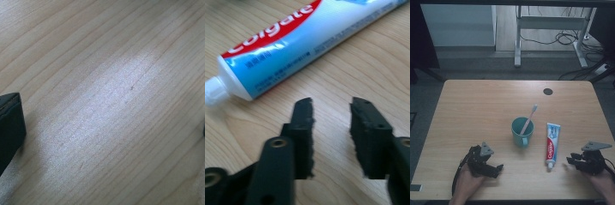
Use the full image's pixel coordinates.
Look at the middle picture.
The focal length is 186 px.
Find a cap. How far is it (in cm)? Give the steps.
Location: (211, 91)
Edge pixels: (205, 81), (218, 102)
Apparent size = √((218 - 205)² + (102 - 81)²) = 25 px
True size ≈ 1.7 cm
Distance = focal length × true size / apparent size = 186 × 1.7 / 25 = 12.6 cm
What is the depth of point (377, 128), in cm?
7.2
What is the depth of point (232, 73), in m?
0.12
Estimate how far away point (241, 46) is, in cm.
12.5
